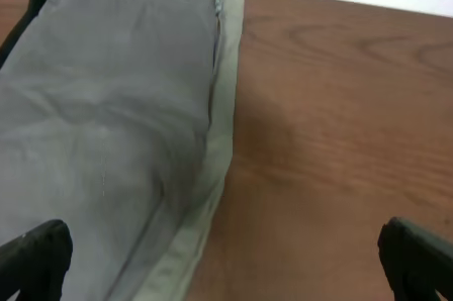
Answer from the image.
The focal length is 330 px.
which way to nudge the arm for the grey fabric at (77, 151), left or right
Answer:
Left.
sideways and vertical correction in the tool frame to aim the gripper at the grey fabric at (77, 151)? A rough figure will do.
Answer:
0.14 meters to the left, then 0.09 meters down.
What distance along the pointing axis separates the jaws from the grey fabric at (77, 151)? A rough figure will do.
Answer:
~0.20 meters.
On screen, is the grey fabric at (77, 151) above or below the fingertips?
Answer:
Above.
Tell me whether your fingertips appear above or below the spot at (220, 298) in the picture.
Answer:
Above.
